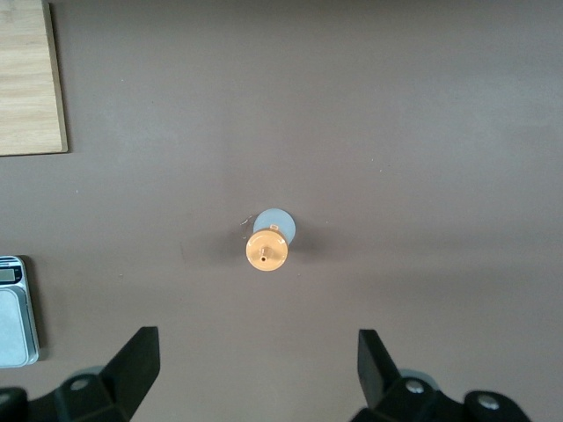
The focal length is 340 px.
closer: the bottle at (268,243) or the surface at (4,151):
bottle at (268,243)
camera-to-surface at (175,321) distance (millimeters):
617
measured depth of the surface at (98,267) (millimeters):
608
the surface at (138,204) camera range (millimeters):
590
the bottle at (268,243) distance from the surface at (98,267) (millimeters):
368
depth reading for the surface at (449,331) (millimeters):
602
